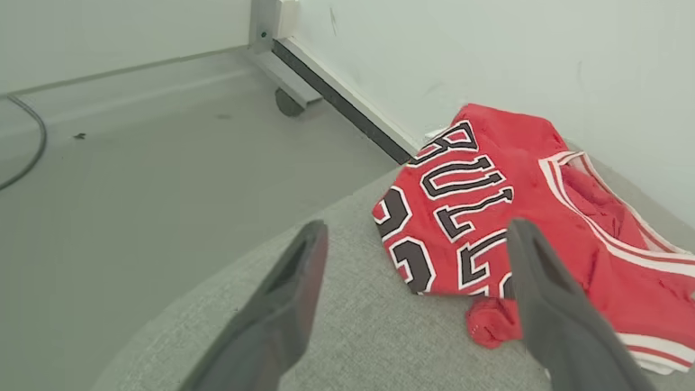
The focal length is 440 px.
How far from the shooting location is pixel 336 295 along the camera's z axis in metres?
0.280

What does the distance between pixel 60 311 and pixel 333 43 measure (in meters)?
0.624

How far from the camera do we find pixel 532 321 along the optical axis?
0.081 meters

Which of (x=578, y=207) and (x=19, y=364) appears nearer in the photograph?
(x=578, y=207)

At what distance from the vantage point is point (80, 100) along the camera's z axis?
82.1 centimetres

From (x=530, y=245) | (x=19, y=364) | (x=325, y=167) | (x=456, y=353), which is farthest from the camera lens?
(x=325, y=167)

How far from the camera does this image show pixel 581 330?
68 millimetres

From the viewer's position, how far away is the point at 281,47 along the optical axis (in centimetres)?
91.2

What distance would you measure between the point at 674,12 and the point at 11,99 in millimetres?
951

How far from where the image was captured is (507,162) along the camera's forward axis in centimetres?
31.3

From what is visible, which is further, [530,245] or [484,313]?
[484,313]

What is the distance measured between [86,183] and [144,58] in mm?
224

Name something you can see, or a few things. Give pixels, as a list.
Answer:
- jersey [561, 240]

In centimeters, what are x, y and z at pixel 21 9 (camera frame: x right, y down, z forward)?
(-42.2, -24.2, 62.2)

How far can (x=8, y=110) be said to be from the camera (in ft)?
2.459

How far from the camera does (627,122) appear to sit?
548mm

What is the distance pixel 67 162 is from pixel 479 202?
0.682 metres

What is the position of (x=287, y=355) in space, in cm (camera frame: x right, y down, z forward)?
(-1.2, 3.1, 8.5)
